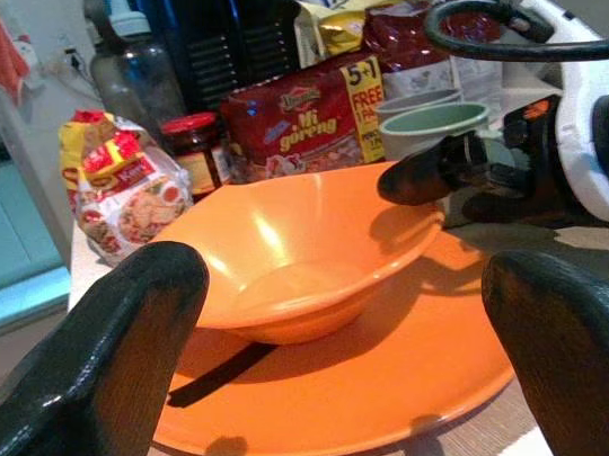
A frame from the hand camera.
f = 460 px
[request] For the dark utensil at 217,374 and pixel 485,178, which is farther from the camera?
[reply] the dark utensil at 217,374
[request] How distant is the dark utensil at 217,374 from pixel 575,325? [mm]
[reply] about 199 mm
[request] How far off is pixel 323,133 from whoever took this picture? [mm]
[reply] about 485 mm
[request] is pixel 224,46 closer than 1000 mm to the camera
[reply] yes
[request] Estimate the distance between the camera and pixel 302,140. [mm]
[reply] about 477 mm
[request] Depth to pixel 575,325, please. [mm]
[reply] about 71 mm
